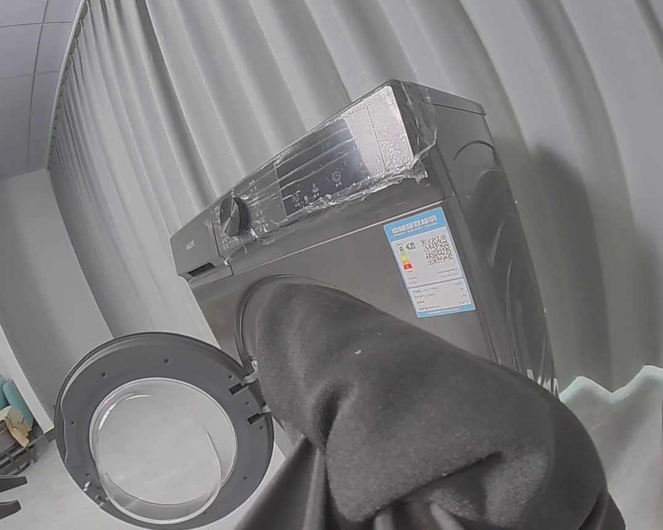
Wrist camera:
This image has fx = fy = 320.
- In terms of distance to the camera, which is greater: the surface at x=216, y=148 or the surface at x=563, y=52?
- That would be the surface at x=216, y=148.
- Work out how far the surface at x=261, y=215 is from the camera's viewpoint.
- Its depth is about 432 millimetres.
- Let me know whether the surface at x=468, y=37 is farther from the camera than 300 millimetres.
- yep
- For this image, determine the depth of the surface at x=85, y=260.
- Roughly 3179 millimetres.
